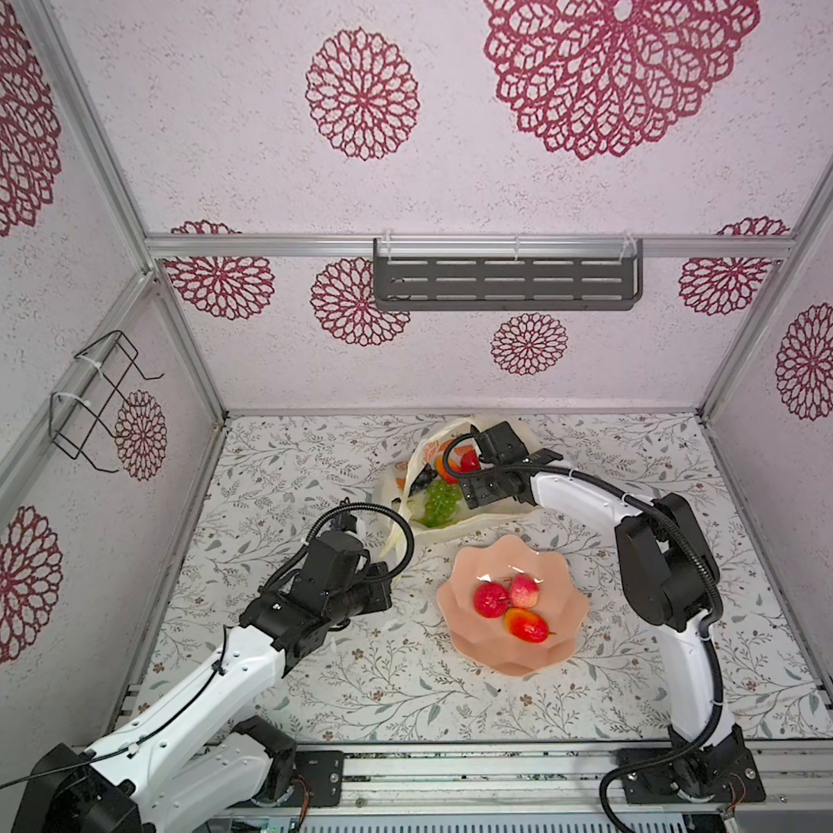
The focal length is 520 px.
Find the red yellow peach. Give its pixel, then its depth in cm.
(525, 591), 88.5 cm
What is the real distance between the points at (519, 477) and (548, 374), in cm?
53.1
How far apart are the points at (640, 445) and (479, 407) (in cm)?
38.6
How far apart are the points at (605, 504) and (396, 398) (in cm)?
72.6
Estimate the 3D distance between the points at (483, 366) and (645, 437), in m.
0.409
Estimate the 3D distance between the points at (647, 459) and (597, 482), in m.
0.545
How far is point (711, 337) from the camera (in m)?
1.128
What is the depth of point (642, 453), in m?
1.162
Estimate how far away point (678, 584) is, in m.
0.575
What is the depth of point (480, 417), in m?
0.902
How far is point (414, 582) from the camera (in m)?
0.964
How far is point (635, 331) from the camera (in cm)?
112.4
